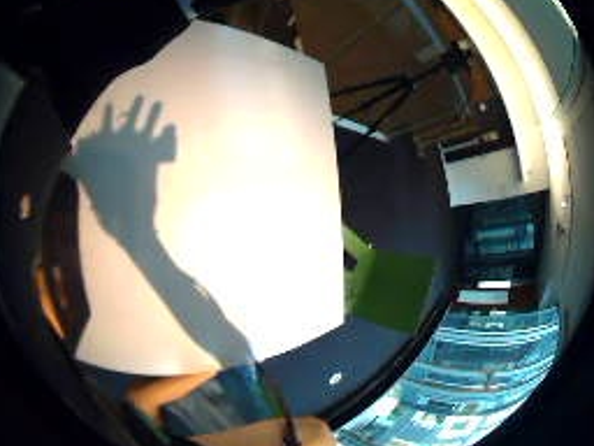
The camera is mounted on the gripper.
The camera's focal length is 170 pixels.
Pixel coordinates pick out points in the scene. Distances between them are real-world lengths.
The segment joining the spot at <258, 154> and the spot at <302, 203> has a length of 14.2 cm.
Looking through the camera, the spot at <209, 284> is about 27.7 cm away.
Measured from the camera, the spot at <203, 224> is 27.3 cm away.
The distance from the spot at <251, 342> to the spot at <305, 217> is 29.3 cm.
